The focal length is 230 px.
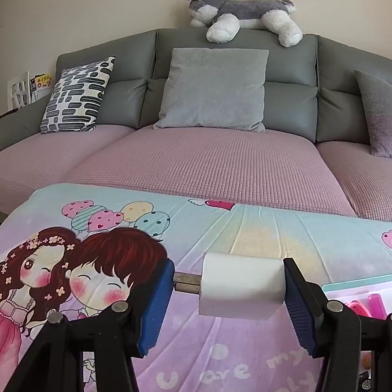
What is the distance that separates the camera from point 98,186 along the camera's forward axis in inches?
19.77

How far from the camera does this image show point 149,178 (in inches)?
20.06

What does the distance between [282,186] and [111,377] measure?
1.555 feet

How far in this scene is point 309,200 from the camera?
1.405 ft

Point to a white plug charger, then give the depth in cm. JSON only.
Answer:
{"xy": [240, 289], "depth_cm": 9.3}

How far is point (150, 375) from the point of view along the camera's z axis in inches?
6.60

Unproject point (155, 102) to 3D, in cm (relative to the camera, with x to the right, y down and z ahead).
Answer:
(-19.6, -42.6, 97.3)

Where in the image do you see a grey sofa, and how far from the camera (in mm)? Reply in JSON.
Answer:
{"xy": [225, 164], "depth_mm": 542}

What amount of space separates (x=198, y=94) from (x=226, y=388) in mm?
822

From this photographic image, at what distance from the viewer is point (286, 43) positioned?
759 millimetres

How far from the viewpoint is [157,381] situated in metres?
0.162

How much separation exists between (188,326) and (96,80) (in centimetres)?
106.7

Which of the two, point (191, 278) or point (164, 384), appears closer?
point (191, 278)

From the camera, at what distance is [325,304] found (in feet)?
0.225

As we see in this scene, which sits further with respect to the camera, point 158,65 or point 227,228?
point 158,65

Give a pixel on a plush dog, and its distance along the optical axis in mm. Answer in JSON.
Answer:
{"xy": [244, 16], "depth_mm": 818}

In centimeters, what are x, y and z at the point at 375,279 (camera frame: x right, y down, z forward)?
(21.9, 10.3, 20.2)

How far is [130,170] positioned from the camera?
55.0 cm

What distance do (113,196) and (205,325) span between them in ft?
1.021

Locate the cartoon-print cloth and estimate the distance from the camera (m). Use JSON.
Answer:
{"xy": [225, 364], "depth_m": 0.176}

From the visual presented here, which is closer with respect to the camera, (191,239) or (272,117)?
(191,239)
